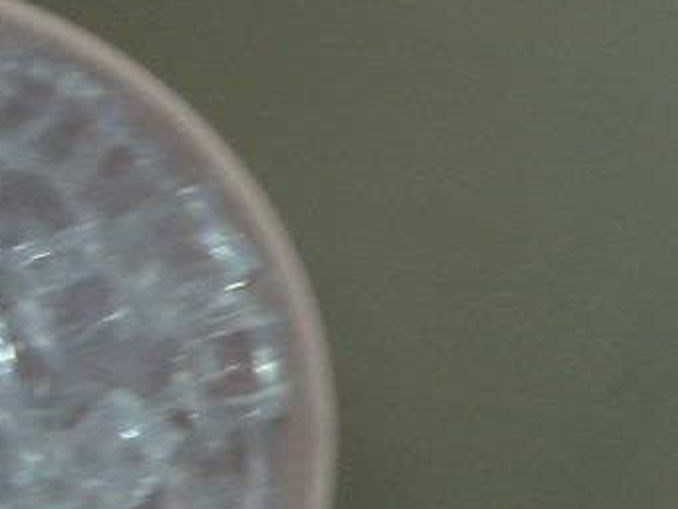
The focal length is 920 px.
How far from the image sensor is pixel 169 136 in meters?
0.19

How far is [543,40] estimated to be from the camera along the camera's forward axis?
0.29 m

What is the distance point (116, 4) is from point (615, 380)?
20.7 centimetres

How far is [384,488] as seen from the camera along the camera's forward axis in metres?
0.31

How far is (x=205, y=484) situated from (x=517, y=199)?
14.2 centimetres

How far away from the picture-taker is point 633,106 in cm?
30.6

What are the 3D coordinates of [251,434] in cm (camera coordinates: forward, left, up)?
(20.8, 1.9, -3.9)

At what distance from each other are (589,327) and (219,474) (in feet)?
0.51

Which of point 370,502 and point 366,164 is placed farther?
point 370,502

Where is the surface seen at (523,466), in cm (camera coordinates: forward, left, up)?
(32.1, -6.3, -7.2)

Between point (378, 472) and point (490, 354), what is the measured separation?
52 millimetres

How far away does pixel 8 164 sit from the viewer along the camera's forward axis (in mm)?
192

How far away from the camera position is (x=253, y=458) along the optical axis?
0.21m

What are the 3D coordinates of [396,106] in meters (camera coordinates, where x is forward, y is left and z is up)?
(0.283, -0.018, 0.046)

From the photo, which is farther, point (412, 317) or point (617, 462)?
point (617, 462)

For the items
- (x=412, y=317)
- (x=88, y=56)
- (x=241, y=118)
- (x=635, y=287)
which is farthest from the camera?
(x=635, y=287)

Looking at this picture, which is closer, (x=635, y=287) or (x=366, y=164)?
(x=366, y=164)

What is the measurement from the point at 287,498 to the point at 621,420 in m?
0.17

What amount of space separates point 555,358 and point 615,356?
2.3 centimetres

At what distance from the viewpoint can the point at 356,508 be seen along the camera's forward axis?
305 mm

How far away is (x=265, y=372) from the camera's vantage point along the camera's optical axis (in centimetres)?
20.0

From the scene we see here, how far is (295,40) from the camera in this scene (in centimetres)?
27.0

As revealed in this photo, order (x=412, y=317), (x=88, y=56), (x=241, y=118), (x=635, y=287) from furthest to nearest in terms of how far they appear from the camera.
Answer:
(x=635, y=287)
(x=412, y=317)
(x=241, y=118)
(x=88, y=56)
